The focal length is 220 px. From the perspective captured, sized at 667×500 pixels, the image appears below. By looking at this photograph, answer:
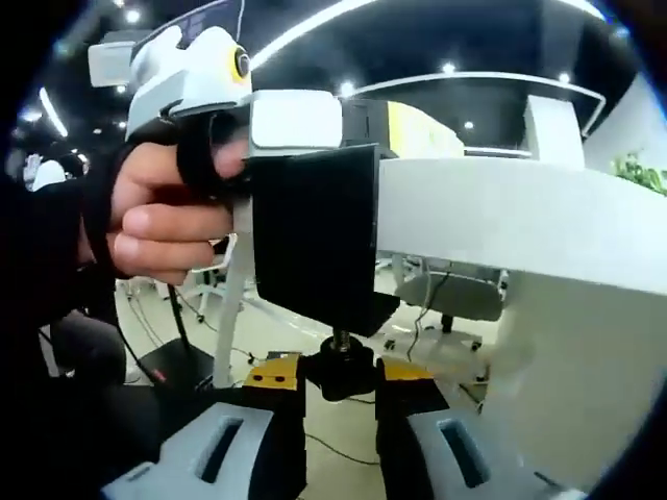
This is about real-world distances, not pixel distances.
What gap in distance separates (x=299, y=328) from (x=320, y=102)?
55.69 inches

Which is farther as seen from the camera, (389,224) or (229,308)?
(229,308)

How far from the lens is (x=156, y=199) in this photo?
80mm

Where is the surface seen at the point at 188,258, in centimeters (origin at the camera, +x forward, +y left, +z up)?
(8.9, 7.6, -0.4)

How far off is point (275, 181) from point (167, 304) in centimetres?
197.4

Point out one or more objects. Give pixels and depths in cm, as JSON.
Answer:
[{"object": "white desk", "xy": [500, 220], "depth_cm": 3.7}, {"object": "floor", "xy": [425, 352], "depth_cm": 100.7}, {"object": "black knob", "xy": [339, 370], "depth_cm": 9.2}, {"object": "black clamp fixture", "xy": [312, 234], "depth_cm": 6.4}]

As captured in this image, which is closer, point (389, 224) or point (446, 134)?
point (389, 224)

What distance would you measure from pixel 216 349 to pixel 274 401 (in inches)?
29.92

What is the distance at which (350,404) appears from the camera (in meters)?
0.740

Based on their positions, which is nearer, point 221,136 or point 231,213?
point 221,136

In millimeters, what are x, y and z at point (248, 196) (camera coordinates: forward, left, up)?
(96, 44, 26)

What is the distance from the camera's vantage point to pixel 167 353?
0.706m

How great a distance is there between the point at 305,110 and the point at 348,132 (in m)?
0.018

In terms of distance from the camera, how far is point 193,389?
0.571 metres

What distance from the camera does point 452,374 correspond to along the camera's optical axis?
2.771ft

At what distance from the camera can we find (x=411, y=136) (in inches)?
3.08

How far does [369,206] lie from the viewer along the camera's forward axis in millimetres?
54

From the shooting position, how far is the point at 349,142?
0.244 feet
